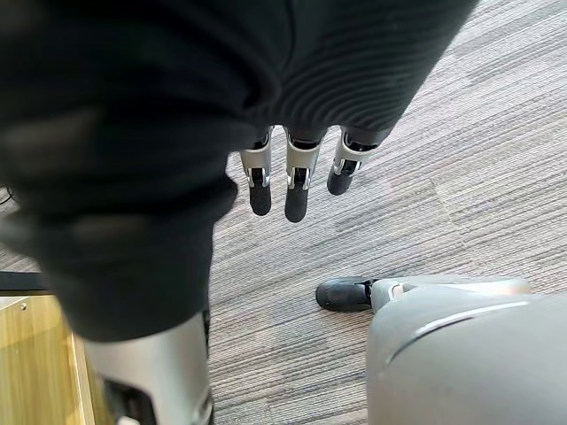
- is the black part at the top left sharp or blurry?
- pretty blurry
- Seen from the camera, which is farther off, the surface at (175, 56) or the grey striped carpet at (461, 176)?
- the grey striped carpet at (461, 176)
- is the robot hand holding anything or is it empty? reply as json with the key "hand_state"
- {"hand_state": "empty"}
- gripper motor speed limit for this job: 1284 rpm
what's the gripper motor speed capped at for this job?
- 1284 rpm
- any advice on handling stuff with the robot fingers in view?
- close them slowly and gently so the dark fingertips don't slam into whatever you're gripping.
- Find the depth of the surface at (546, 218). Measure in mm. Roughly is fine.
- around 441 mm
